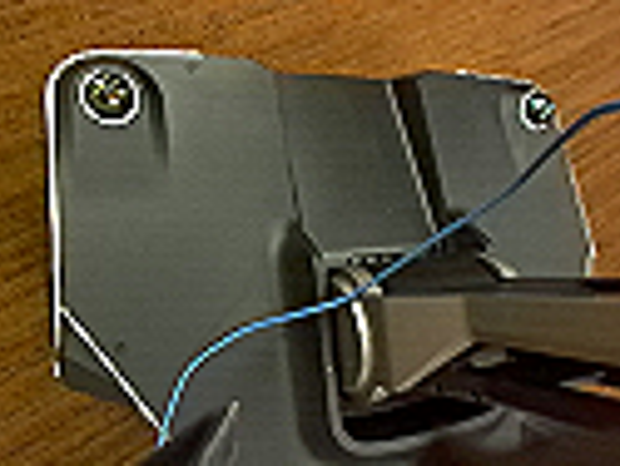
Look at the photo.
1. Using depth, how far is pixel <220, 265> from pixel <305, 131>? Use a full sentence.
The Euclidean distance from pixel <220, 265> to pixel <305, 131> measures 21.0 centimetres.
2. Compute the depth of pixel <399, 304> in camera coordinates. Use a full sentence.
Pixel <399, 304> is at a depth of 35.8 centimetres.
3. Could you check which is nearer to the camera, pixel <434, 126> or pixel <220, 265>? Use a full sentence.
Looking at pixel <434, 126> and pixel <220, 265>, what sits nearer the lens is pixel <220, 265>.
4. How far into the scene is pixel <305, 131>, counting from the camera? Use a full sentence.
Pixel <305, 131> lies at roughly 54.9 centimetres from the camera.
5. More than 73 centimetres between the camera and pixel <265, 190>? Reply YES or NO.
NO
6. At what distance from the camera does pixel <27, 37> appear? Use a full sentence.
From the look of it, pixel <27, 37> is 62.3 centimetres from the camera.
7. depth from camera for pixel <245, 22>
Use a full sentence.
In this image, the depth of pixel <245, 22> is roughly 67.0 centimetres.
8. Pixel <265, 190> and pixel <27, 37>: distance? Use a full sentence.
The Euclidean distance from pixel <265, 190> to pixel <27, 37> measures 45.1 centimetres.
